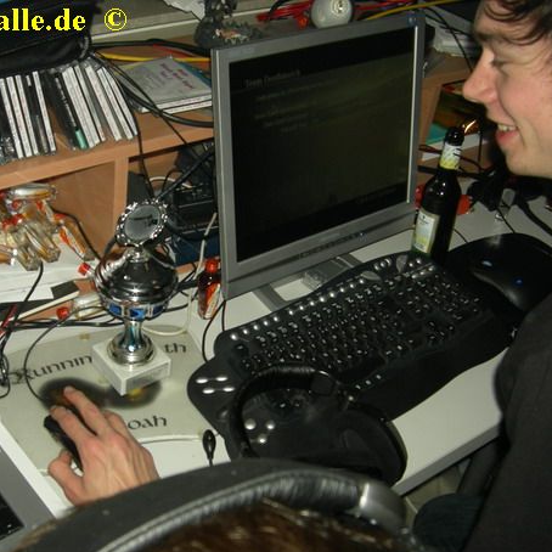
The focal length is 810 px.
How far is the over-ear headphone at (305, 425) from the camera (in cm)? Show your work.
Edge pixels: (226, 416), (406, 449)
Physical size across the line of sight ≈ 22.1 cm
Size in pixels = sqrt((406 - 226)^2 + (449 - 416)^2) = 183 px
Distance = focal length * physical size / size in pixels = 810 * 22.1 / 183 = 97.8 cm
